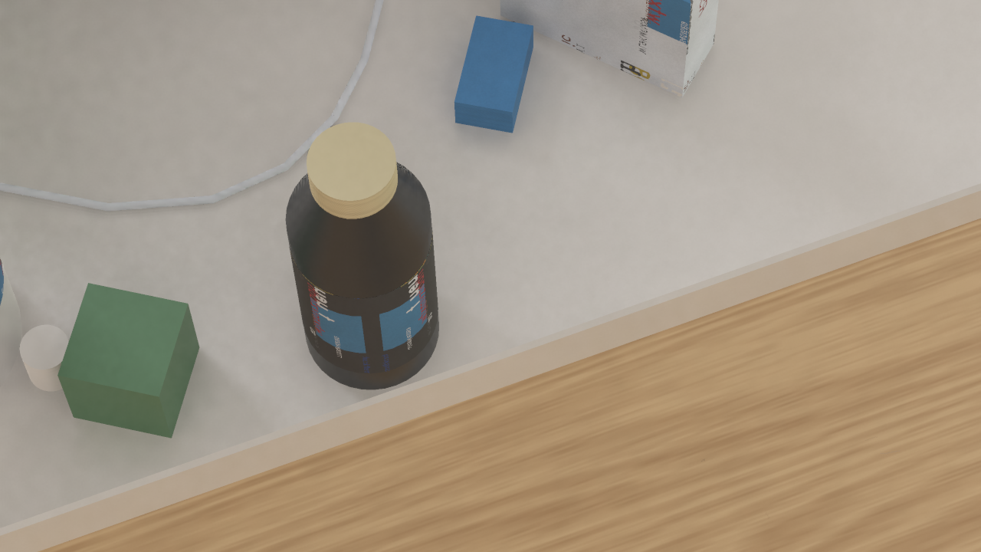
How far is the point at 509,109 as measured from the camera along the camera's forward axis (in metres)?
1.059

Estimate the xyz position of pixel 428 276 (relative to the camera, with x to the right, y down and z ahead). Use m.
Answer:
(-0.022, 0.000, 0.976)

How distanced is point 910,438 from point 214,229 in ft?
2.816

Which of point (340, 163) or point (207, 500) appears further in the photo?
point (207, 500)

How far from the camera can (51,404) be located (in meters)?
1.025

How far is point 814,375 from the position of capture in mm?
1835

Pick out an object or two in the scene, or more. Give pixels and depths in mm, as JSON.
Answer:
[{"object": "cap", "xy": [44, 356], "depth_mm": 1011}, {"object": "cube", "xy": [129, 360], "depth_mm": 990}]

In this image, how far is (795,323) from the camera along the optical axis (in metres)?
1.852

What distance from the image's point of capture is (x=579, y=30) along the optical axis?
3.524 ft

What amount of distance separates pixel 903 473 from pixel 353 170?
955 millimetres

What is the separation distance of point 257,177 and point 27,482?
148 mm

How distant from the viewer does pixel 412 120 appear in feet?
3.530

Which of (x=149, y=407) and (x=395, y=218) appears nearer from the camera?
(x=395, y=218)

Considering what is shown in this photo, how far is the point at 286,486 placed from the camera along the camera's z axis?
1.806 m

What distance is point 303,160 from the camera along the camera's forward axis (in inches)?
42.08

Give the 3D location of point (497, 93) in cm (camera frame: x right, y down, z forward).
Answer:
(0.3, -7.1, 106.2)

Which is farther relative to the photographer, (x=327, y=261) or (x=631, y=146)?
(x=631, y=146)

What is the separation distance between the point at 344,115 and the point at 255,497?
29.94 inches
